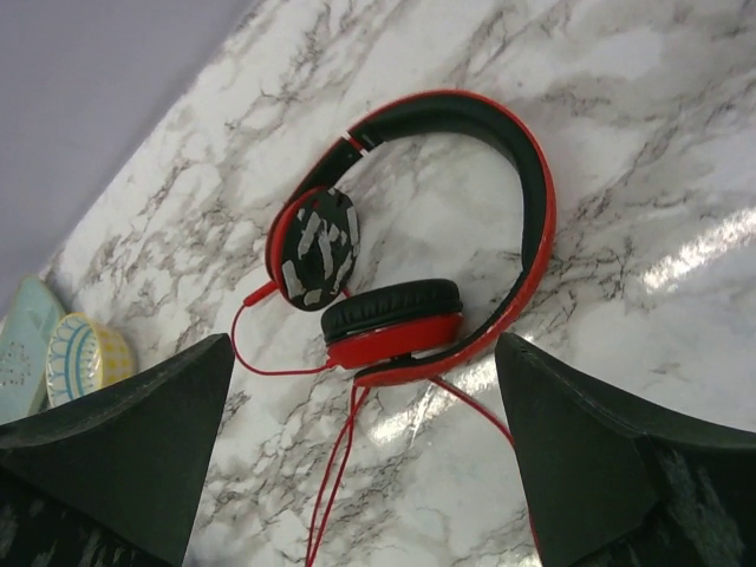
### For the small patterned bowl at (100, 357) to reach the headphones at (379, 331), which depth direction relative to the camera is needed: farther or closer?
closer

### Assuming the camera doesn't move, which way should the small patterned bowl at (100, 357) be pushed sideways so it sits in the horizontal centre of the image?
right

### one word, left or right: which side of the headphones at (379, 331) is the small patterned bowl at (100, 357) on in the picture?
left

